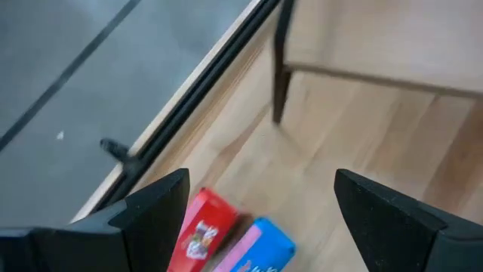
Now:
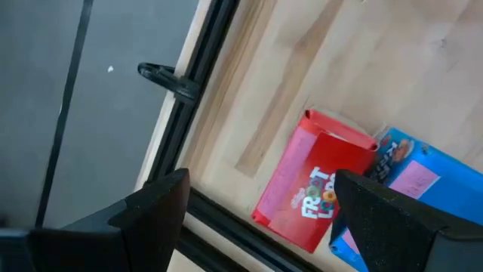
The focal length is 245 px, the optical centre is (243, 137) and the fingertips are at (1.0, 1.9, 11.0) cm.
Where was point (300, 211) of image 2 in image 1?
[186, 252]
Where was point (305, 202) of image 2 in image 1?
[190, 245]
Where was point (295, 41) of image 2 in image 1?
[220, 150]
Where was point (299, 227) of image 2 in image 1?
[183, 264]
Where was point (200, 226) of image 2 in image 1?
out of view
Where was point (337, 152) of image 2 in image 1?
[215, 213]
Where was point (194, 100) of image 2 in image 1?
[136, 175]
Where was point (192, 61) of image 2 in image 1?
[143, 147]
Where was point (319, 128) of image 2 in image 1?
[207, 197]
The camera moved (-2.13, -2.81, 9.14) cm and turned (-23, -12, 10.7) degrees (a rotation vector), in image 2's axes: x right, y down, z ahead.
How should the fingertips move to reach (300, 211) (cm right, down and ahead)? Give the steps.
Match in image 1: (186, 252)
Lens distortion: small
Without the rotation = (186, 252) rotated by (23, 12, -10.7) degrees = (253, 148)
Parallax in y = 148 - 211 = -63 px
Pixels from centre = 148 - 137 = 11 px
Depth = (focal length * move down - pixels from centre * move ahead) / parallax = (245 * (-2.81) - 11 * 9.14) / (-63) = (-688.45 - 100.54) / (-63) = -788.99 / (-63) = 12.5 cm
Right of the camera = (x - centre x) * depth / focal length = (300 - 243) * 12.5 / 245 = 2.9 cm
Down from the camera = (y - centre y) * depth / focal length = (211 - 137) * 12.5 / 245 = 3.8 cm
From the fingertips = (right, down, depth) - fingertips = (2.9, 3.8, 12.5) - (1.0, 1.9, 11.0) = (1.9, 1.9, 1.5) cm
Between the fingers? no
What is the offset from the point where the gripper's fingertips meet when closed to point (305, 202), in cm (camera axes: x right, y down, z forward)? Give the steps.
Match in image 1: (190, 245)
Lens distortion: small
Without the rotation = (190, 245) rotated by (23, 12, -10.7) degrees = (255, 142)
Parallax in y = 142 - 202 = -60 px
Pixels from centre = 142 - 137 = 5 px
Depth = (focal length * move down - pixels from centre * move ahead) / parallax = (245 * (-2.81) - 5 * 9.14) / (-60) = (-688.45 - 45.7) / (-60) = -734.15 / (-60) = 12.2 cm
Right of the camera = (x - centre x) * depth / focal length = (305 - 243) * 12.2 / 245 = 3.1 cm
Down from the camera = (y - centre y) * depth / focal length = (202 - 137) * 12.2 / 245 = 3.2 cm
From the fingertips = (right, down, depth) - fingertips = (3.1, 3.2, 12.2) - (1.0, 1.9, 11.0) = (2.1, 1.3, 1.2) cm
Between the fingers? maybe
